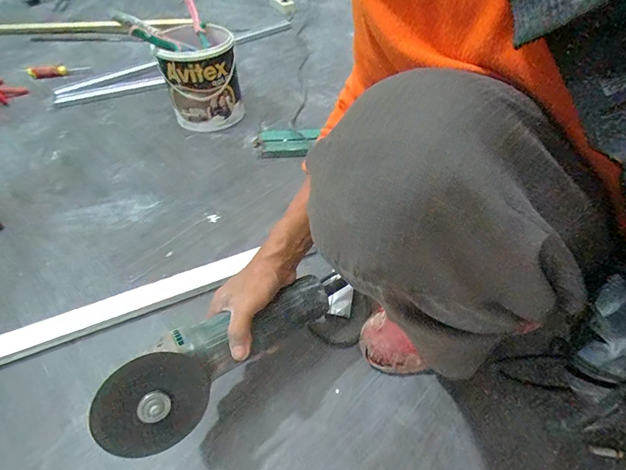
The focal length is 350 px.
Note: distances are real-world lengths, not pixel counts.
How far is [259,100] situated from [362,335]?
72.5 centimetres

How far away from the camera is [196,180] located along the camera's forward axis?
781 mm

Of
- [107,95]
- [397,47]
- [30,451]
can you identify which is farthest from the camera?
[107,95]

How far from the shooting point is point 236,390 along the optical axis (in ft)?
1.545

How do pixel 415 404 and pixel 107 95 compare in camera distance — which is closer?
pixel 415 404

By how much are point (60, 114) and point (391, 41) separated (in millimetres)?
1077

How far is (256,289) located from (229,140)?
589mm

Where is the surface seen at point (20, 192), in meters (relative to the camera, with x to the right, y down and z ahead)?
(-0.619, -0.090, 0.747)

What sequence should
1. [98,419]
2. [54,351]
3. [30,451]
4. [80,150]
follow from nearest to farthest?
1. [98,419]
2. [30,451]
3. [54,351]
4. [80,150]

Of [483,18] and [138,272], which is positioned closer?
[483,18]

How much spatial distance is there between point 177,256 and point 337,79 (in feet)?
2.470

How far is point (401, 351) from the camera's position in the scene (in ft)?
1.541

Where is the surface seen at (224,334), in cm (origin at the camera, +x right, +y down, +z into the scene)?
(-9.7, 10.8, 38.5)

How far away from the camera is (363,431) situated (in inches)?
17.35

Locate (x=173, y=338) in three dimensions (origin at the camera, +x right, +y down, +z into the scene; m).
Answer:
(-0.148, 0.109, 0.372)

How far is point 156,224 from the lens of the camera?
689 millimetres

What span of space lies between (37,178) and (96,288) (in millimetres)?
380

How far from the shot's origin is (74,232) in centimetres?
67.4

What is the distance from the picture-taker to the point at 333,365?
496 millimetres

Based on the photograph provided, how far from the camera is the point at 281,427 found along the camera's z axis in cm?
44.3

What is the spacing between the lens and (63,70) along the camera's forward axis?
1132mm

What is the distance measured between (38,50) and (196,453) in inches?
70.74

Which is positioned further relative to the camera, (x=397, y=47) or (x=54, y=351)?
(x=54, y=351)
